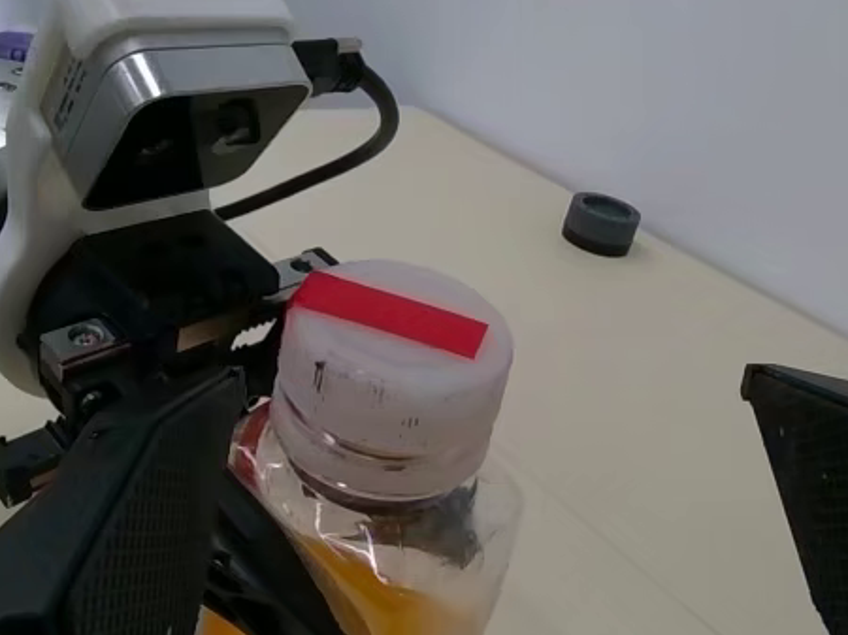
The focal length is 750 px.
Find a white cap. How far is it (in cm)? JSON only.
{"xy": [406, 411], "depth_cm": 10.5}
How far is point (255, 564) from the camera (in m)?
0.122
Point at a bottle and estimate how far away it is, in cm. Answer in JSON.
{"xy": [364, 451], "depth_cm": 10.9}
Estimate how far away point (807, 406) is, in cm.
8.8
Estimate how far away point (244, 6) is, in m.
0.136
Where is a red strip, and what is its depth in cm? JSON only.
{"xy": [340, 298], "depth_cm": 11.7}
